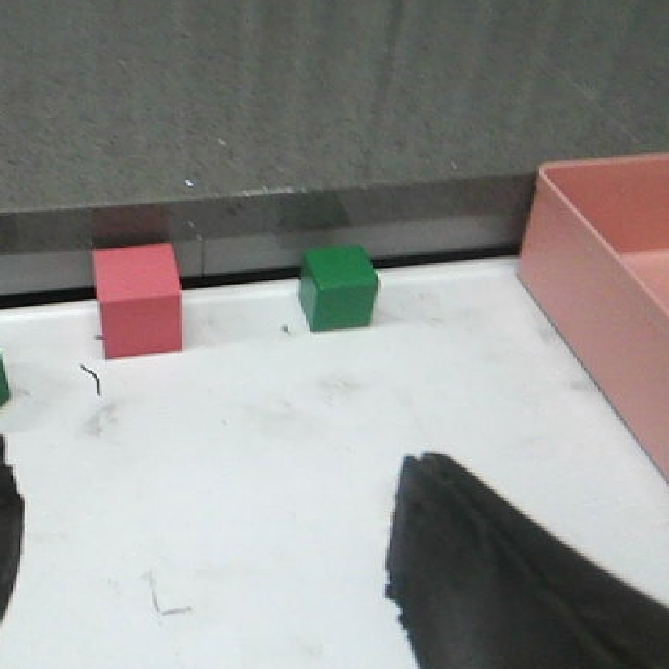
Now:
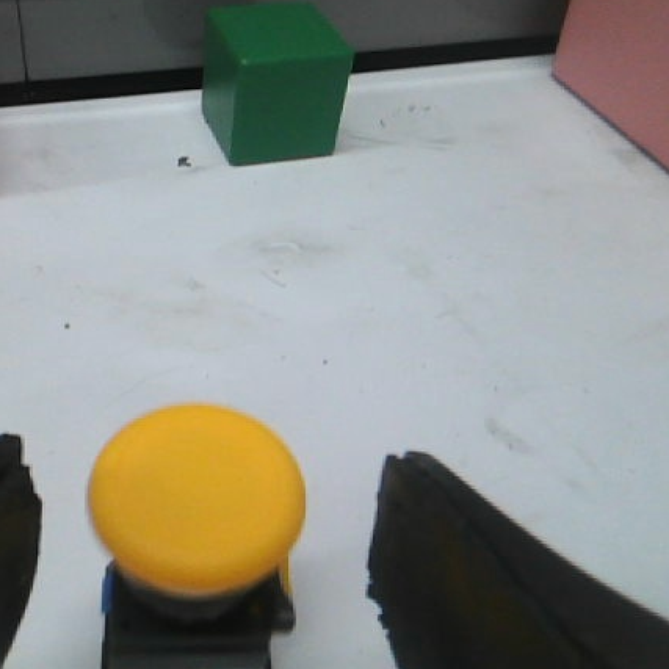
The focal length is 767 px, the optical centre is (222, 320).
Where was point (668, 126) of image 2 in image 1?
[565, 322]
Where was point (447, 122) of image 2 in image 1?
[441, 306]
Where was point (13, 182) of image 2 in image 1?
[196, 339]
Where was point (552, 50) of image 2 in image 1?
[517, 256]
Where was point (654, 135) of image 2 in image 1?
[559, 325]
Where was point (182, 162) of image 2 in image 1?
[284, 329]
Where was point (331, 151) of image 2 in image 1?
[368, 324]
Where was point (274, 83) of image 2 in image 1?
[335, 295]
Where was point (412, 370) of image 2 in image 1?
[393, 456]
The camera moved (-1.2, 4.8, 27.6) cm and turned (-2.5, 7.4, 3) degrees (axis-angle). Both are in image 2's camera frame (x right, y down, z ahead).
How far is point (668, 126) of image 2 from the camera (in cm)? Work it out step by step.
In image 1: (565, 322)
Lens distortion: small
Corrected for the turn = (565, 322) rotated by (2.5, -7.4, -3) degrees = (451, 275)
Parallax in x = 451 - 668 = -217 px
Pixels from centre = 451 - 222 = 229 px
Depth = (focal length * move right - pixels from centre * move ahead) / parallax = (767 * (-1.2) - 229 * 27.6) / (-217) = (-920.4 - 6320.4) / (-217) = -7240.8 / (-217) = 33.4 cm
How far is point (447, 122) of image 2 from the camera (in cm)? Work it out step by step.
In image 1: (441, 306)
Lens distortion: small
Corrected for the turn = (441, 306) rotated by (2.5, -7.4, -3) degrees = (336, 265)
Parallax in y = 265 - 122 = 143 px
Pixels from centre = 265 - 320 = -55 px
Depth = (focal length * move down - pixels from centre * move ahead) / parallax = (767 * 4.8 - (-55) * 27.6) / 143 = (3681.6 - (-1518)) / 143 = 5199.6 / 143 = 36.4 cm
